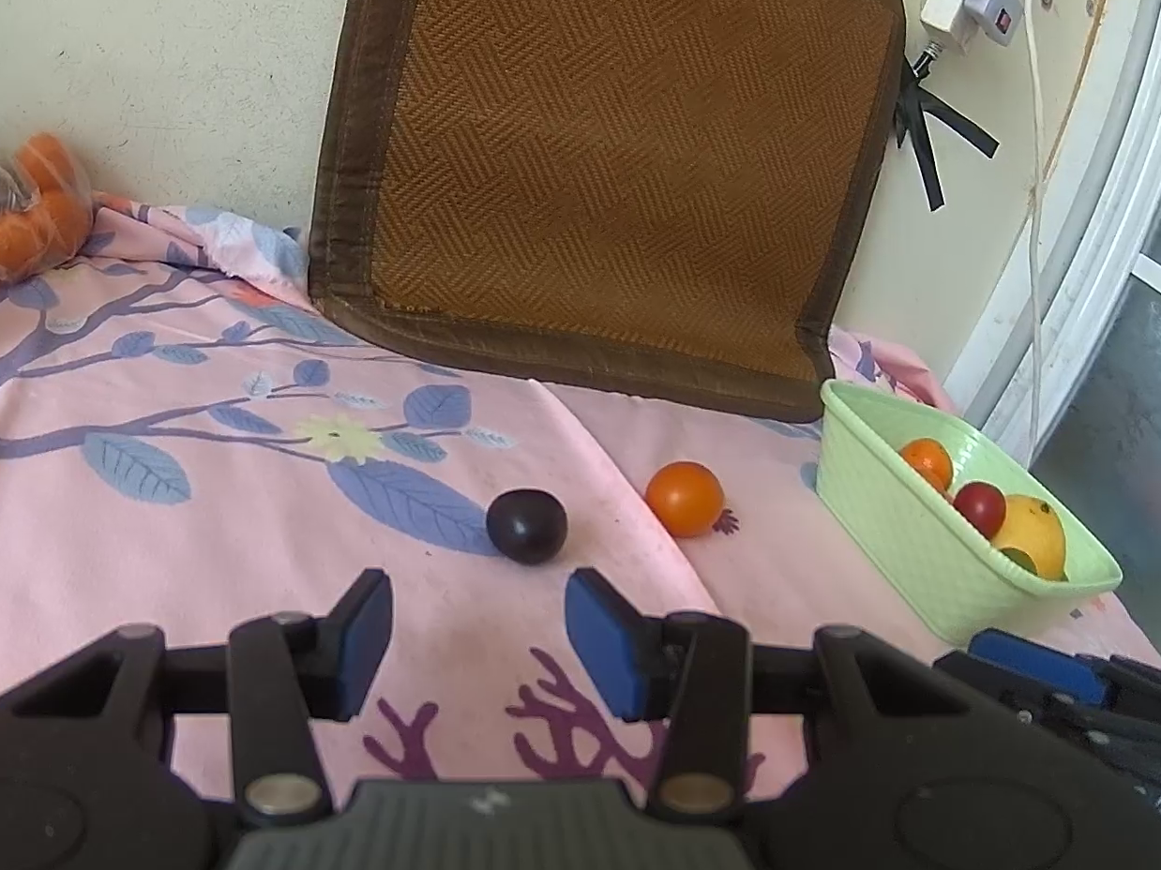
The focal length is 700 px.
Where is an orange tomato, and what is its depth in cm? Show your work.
Pixel: (687, 499)
Edge pixels: (664, 467), (710, 530)
Size in the image = √((710 − 664)² + (530 − 467)²) = 78 px
Physical size ≈ 3.0 cm
Depth = focal length × physical size / size in the image = 700 × 3.0 / 78 = 26.9 cm
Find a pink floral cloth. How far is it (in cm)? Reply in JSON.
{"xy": [141, 431], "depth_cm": 21.6}
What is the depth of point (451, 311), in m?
0.39
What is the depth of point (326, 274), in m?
0.38
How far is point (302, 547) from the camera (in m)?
0.20
